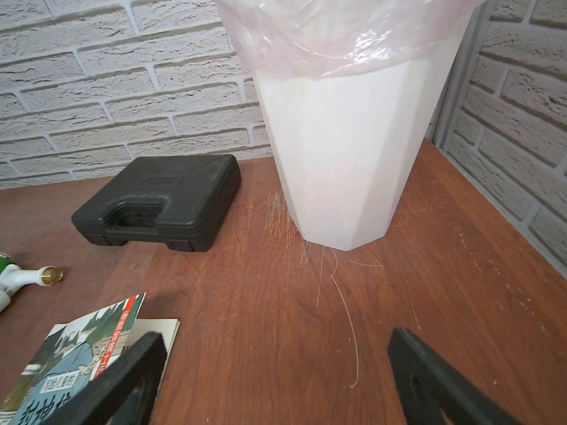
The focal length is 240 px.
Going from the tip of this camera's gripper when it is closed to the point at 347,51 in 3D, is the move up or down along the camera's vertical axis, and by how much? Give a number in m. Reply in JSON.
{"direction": "up", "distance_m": 0.157}

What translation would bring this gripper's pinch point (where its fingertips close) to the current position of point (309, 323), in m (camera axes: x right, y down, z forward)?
(0.031, 0.069, 0.180)

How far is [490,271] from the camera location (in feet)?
0.957

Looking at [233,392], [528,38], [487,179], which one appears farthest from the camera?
[487,179]

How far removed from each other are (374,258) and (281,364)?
0.171 m

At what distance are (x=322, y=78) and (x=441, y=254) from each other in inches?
10.42

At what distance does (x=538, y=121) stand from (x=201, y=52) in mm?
563

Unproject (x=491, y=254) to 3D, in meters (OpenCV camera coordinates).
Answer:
(0.265, 0.049, 0.307)

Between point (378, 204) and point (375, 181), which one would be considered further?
point (378, 204)

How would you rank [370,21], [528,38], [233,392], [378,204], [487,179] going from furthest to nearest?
[487,179]
[528,38]
[378,204]
[233,392]
[370,21]

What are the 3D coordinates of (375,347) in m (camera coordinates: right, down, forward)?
(0.095, 0.130, 0.250)

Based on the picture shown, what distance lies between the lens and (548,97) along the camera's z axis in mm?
326

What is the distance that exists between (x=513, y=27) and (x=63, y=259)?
81.7 cm

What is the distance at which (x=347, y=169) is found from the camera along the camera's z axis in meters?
0.246

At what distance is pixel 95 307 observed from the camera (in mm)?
331

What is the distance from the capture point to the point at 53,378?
26.6 centimetres

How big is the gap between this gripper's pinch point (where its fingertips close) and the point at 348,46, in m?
0.181

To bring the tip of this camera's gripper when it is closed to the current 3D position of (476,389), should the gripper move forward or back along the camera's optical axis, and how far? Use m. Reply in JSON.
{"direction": "back", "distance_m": 0.033}

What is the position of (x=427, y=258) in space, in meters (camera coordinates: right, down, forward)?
(0.188, 0.056, 0.315)

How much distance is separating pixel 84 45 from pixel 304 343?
0.628m

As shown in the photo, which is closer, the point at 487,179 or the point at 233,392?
the point at 233,392

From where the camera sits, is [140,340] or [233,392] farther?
[233,392]

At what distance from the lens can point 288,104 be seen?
214 mm

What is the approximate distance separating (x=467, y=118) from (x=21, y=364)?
2.603 feet

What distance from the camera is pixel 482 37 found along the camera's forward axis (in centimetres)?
42.2

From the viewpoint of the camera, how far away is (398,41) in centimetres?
16.4

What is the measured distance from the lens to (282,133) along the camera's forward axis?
0.243 meters
